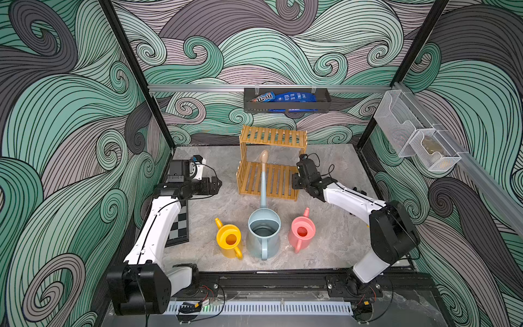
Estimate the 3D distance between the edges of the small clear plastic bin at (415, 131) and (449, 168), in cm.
15.7
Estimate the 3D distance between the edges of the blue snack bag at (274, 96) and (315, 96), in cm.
19.8
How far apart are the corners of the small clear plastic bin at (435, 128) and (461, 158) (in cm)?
14.1
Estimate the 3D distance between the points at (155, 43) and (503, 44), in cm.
115.8
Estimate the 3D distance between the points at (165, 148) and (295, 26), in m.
0.944
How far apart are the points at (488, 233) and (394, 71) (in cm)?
71.0
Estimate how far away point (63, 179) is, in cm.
57.3
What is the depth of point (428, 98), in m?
0.783
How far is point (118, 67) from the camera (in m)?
0.803
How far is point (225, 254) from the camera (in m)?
0.823
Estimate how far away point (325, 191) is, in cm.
63.5
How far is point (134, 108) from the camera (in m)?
0.905
